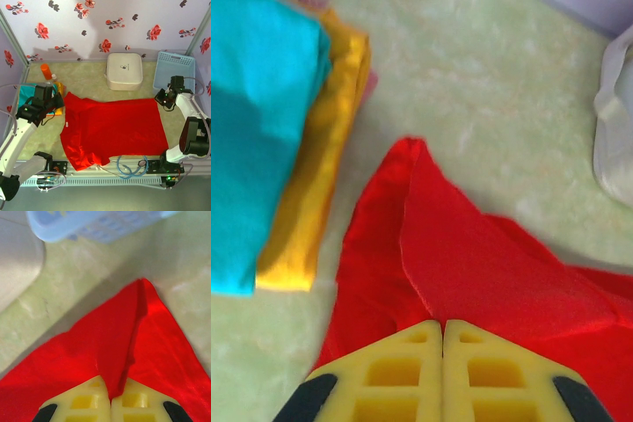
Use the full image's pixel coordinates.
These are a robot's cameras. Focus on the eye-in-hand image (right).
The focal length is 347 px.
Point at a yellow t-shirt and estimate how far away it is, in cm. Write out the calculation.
Position in the image: (324, 150)
Opposite edges: (284, 290), (346, 25)
Size in pixels = sqrt((346 - 284)^2 + (290 - 25)^2) = 272 px
Real size ≈ 20.1 cm
Depth = focal length * real size / size in pixels = 347 * 20.1 / 272 = 25.6 cm
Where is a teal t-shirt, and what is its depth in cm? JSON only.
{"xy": [219, 132], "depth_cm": 20.8}
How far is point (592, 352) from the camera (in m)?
0.328
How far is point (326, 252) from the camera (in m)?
0.294
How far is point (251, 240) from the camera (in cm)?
21.6
